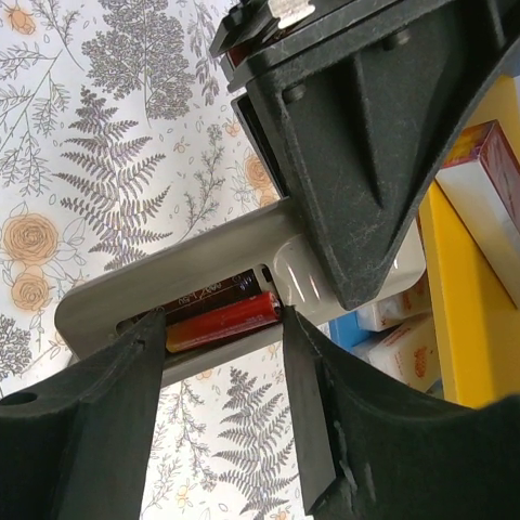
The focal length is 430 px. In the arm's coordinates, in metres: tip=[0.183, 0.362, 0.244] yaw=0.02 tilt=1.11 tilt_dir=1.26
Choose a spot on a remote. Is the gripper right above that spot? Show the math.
Remote: at (157, 280)
Going straight down, the gripper lands at: (223, 319)
Error right in the image ≈ -0.023 m
Error up in the image ≈ 0.013 m
Image right, in the arm's axes = (cos(yaw), sin(yaw)) = (cos(0.02), sin(0.02)) = (1.000, 0.020)
Image up, in the arm's axes = (-sin(yaw), cos(yaw)) = (-0.020, 1.000)
Move = error right × image right + error up × image up = -0.023 × (1.000, 0.020) + 0.013 × (-0.020, 1.000) = (-0.023, 0.013) m
New position = tip + move = (0.183, 0.362) + (-0.023, 0.013) = (0.160, 0.375) m
Distance to move = √((-0.023)² + 0.013²) = 0.026 m
Lined up (within 0.02 m)? 0.026 ≥ 0.02, so no
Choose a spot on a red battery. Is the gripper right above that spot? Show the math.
Red battery: at (222, 321)
Going straight down, the gripper lands at: (223, 319)
Error right in the image ≈ -0.003 m
Error up in the image ≈ 0.000 m
Image right, in the arm's axes = (cos(yaw), sin(yaw)) = (cos(0.02), sin(0.02)) = (1.000, 0.020)
Image up, in the arm's axes = (-sin(yaw), cos(yaw)) = (-0.020, 1.000)
Move = error right × image right + error up × image up = -0.003 × (1.000, 0.020) + 0.000 × (-0.020, 1.000) = (-0.003, 0.000) m
New position = tip + move = (0.183, 0.362) + (-0.003, 0.000) = (0.180, 0.362) m
Distance to move = √((-0.003)² + 0.000²) = 0.003 m
Lined up (within 0.02 m)? 0.003 < 0.02, so yes
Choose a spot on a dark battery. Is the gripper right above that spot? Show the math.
Dark battery: at (211, 296)
Going straight down, the gripper lands at: (223, 319)
Error right in the image ≈ -0.004 m
Error up in the image ≈ 0.008 m
Image right, in the arm's axes = (cos(yaw), sin(yaw)) = (cos(0.02), sin(0.02)) = (1.000, 0.020)
Image up, in the arm's axes = (-sin(yaw), cos(yaw)) = (-0.020, 1.000)
Move = error right × image right + error up × image up = -0.004 × (1.000, 0.020) + 0.008 × (-0.020, 1.000) = (-0.004, 0.008) m
New position = tip + move = (0.183, 0.362) + (-0.004, 0.008) = (0.179, 0.370) m
Distance to move = √((-0.004)² + 0.008²) = 0.009 m
Lined up (within 0.02 m)? 0.009 < 0.02, so yes
